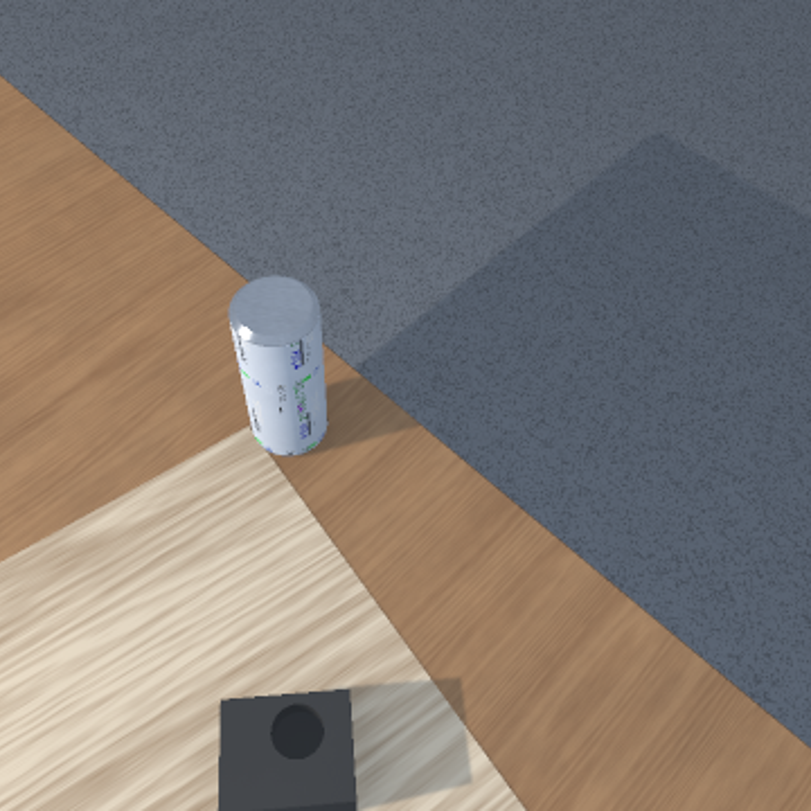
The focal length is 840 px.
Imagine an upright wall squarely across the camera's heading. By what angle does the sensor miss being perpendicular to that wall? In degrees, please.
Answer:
33
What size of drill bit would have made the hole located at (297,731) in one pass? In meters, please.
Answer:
0.029
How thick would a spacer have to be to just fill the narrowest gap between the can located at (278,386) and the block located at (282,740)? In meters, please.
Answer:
0.169
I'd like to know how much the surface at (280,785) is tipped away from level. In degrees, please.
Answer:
0
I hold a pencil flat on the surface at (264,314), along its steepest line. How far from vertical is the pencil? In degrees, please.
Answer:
90
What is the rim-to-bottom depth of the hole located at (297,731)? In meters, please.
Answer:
0.018
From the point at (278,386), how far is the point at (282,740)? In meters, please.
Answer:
0.203
